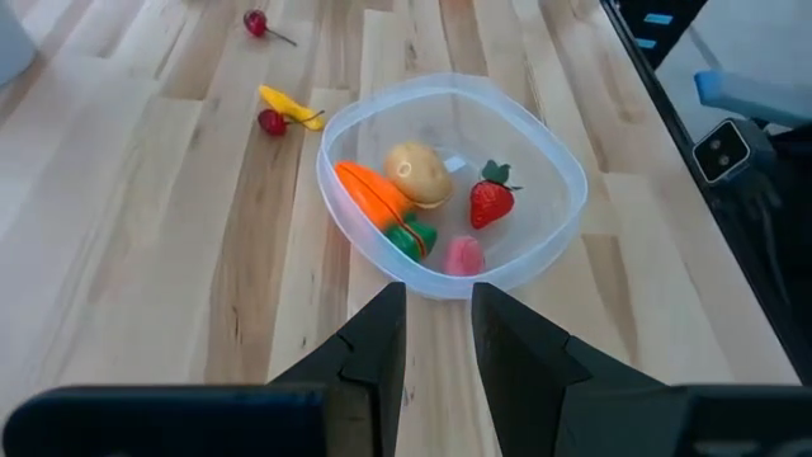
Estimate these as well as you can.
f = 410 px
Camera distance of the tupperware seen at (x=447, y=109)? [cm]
39 centimetres

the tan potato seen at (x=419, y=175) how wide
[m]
0.04 metres

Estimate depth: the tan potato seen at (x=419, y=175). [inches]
11 inches

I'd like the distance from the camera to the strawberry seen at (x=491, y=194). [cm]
29 centimetres

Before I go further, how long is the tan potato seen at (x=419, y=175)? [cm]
5 centimetres

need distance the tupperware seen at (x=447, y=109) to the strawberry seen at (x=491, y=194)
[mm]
136 millimetres

